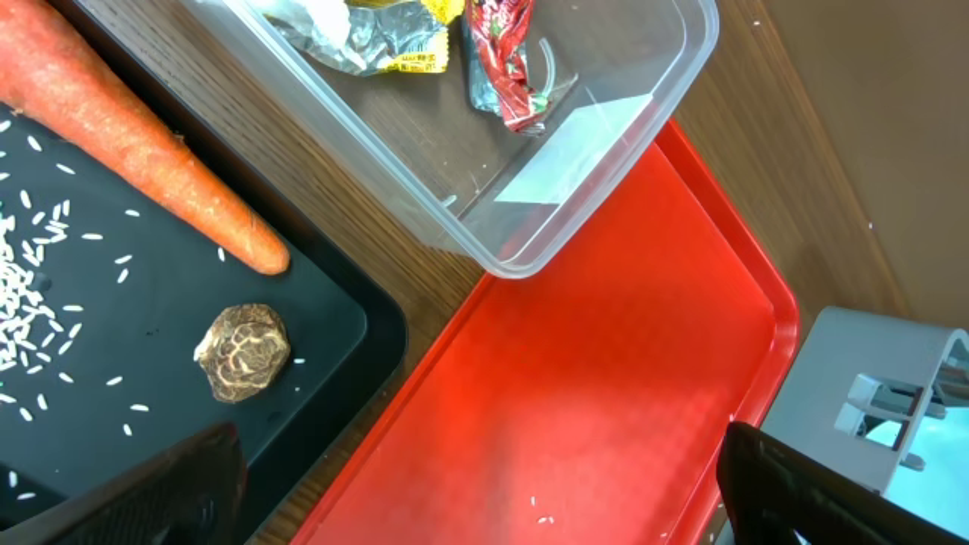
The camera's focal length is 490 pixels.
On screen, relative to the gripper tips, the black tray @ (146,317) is higher.
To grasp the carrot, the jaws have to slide left.
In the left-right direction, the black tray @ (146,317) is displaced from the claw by 0.156 metres to the left.
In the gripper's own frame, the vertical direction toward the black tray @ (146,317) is down.
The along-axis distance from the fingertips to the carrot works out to 0.118 metres.
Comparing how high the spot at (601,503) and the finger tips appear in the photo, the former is lower.
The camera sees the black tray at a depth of 0.224 metres.
